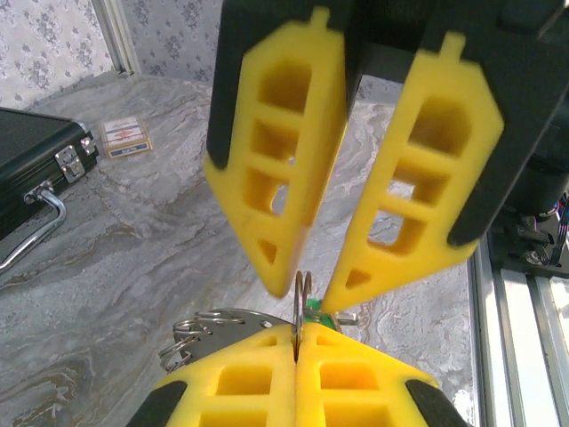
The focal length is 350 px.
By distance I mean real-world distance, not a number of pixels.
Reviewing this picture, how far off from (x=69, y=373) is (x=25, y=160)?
23.8 centimetres

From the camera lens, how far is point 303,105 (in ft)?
0.274

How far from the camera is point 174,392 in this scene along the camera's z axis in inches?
2.40

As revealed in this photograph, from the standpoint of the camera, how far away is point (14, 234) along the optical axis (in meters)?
0.372

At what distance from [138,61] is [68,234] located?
0.584m

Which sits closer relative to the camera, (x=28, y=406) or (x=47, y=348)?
(x=28, y=406)

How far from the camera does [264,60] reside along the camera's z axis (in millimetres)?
71

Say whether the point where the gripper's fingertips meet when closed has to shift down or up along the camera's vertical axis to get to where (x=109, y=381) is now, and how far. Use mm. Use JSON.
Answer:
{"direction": "down", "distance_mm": 90}

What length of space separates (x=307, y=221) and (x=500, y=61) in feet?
0.170

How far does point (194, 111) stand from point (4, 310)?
0.391 meters

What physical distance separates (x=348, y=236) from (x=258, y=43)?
0.044 m

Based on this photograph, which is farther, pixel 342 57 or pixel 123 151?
pixel 123 151

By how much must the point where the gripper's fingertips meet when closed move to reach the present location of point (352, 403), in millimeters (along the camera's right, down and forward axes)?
(9, -3, -35)

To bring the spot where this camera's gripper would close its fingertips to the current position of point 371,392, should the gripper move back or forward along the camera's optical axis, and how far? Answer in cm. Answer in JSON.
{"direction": "back", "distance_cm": 3.3}

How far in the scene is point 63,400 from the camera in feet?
0.811

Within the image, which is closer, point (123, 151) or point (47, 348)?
point (47, 348)

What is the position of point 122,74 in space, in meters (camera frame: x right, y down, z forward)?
(-0.348, -0.292, 0.723)

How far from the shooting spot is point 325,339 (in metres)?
0.080

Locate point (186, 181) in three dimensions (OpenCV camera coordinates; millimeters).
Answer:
(-129, -42, 440)

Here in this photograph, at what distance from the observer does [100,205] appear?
0.406 meters

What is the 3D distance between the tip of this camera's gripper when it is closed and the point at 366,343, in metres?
0.205

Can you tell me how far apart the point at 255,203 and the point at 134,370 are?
24.2 centimetres

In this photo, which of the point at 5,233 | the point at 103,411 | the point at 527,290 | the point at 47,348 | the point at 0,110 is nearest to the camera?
the point at 103,411

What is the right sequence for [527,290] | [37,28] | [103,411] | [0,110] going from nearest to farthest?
[103,411] < [527,290] < [0,110] < [37,28]

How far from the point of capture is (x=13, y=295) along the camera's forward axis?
0.314 m

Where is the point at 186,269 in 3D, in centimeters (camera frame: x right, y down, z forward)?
(-9.9, 5.3, 33.6)

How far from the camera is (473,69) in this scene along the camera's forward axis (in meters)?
0.062
